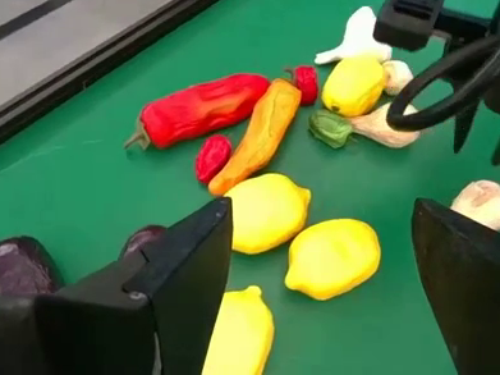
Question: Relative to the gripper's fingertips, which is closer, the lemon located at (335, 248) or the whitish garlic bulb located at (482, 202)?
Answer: the lemon

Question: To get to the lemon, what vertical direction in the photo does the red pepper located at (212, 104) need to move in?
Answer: down

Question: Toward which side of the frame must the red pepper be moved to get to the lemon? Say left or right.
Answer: right

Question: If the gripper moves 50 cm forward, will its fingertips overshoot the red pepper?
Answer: yep

